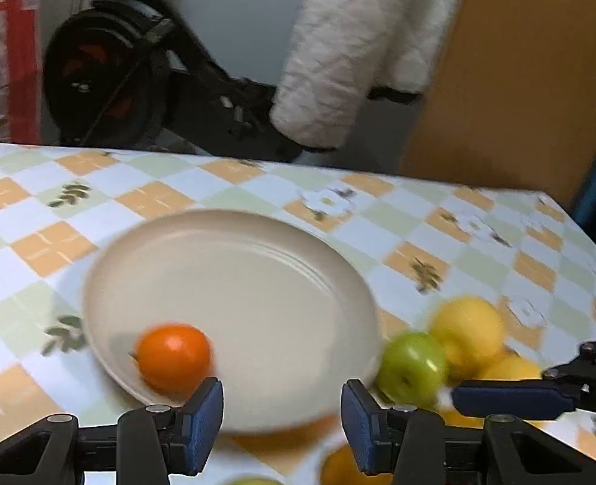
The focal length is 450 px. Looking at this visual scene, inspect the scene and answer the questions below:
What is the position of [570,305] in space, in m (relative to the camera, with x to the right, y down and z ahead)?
(0.294, 0.061, 0.415)

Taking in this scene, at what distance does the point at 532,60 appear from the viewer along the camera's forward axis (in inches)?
23.42

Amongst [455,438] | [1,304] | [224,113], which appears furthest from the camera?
[224,113]

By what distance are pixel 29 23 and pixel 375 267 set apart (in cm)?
95.1

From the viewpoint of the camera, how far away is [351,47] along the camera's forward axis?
30.26 inches

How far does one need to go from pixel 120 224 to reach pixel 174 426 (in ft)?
0.955

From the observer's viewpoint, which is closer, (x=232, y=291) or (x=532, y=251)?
(x=232, y=291)

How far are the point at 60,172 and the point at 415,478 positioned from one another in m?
0.445

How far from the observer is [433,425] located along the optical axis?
0.094 meters

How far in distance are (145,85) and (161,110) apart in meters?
0.085

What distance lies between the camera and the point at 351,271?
33.5cm

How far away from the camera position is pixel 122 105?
116.9 cm

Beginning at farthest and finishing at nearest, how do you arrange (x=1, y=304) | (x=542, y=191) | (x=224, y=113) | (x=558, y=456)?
(x=224, y=113), (x=542, y=191), (x=1, y=304), (x=558, y=456)

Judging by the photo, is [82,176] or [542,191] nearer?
[82,176]

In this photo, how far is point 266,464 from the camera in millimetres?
221

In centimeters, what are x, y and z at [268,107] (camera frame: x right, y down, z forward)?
(-6.7, -32.5, 104.2)

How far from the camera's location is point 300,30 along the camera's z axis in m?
0.828

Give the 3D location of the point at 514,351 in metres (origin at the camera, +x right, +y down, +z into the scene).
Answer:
(0.181, 0.087, 0.335)

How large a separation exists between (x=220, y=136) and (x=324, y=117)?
41.0cm

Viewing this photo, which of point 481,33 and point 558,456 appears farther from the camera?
point 481,33

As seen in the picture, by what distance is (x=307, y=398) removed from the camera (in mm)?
256

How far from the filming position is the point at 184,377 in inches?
8.97

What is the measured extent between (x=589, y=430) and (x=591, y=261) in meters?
0.311
